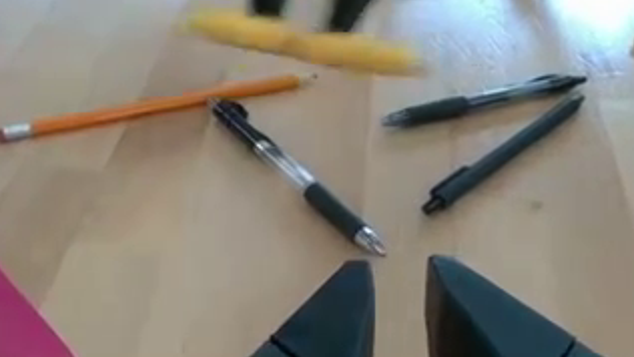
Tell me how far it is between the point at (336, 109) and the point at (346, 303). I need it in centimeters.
30.8
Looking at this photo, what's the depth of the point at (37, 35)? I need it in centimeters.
43.1
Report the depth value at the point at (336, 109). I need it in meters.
0.388
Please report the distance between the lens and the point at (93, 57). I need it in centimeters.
41.7
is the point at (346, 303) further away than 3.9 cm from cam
Yes.
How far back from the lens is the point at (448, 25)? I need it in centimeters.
45.5
